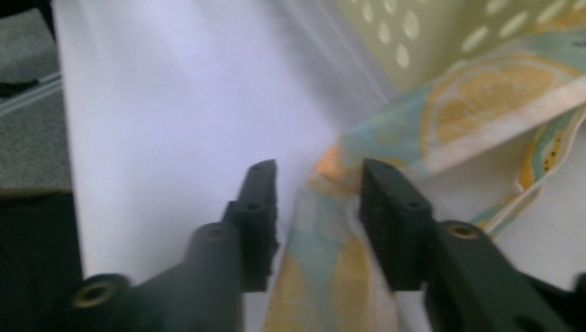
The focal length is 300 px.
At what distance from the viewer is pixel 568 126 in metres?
0.11

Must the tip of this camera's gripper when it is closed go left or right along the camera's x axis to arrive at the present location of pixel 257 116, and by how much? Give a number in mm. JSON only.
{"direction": "left", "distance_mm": 25}

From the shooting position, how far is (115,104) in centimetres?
15.5

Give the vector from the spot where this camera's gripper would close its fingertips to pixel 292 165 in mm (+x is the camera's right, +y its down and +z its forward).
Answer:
(-9, -7, 16)

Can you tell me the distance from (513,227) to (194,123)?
0.14 meters

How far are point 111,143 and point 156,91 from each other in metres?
0.03

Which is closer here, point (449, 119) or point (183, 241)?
point (449, 119)

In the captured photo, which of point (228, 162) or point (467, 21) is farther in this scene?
point (228, 162)

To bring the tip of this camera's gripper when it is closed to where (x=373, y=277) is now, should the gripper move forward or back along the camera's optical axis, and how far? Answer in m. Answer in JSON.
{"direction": "back", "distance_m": 0.028}

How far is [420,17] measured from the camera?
0.334 feet

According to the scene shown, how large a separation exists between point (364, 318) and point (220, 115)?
105 mm

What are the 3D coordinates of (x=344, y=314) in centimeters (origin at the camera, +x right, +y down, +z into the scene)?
(1.4, 4.1, 8.2)

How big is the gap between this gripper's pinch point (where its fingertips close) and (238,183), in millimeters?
35

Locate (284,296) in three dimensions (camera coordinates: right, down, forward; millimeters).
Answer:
(-2, 38, 86)

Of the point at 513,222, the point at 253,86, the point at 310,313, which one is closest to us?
the point at 310,313

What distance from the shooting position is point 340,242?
0.297 feet

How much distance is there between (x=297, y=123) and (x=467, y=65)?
69 millimetres

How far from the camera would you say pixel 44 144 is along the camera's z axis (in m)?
0.99

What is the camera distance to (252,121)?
0.14 meters

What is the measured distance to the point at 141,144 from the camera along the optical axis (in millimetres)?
142

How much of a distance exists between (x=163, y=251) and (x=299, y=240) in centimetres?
6.1

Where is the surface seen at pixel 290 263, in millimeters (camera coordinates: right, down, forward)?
(0, 29, 90)

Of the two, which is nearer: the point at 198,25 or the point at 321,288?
the point at 321,288

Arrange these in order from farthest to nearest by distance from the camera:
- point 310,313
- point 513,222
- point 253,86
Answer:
point 253,86 > point 513,222 > point 310,313

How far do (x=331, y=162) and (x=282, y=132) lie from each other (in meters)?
0.04

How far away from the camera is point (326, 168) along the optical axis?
10.4 centimetres

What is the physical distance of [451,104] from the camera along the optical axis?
0.311ft
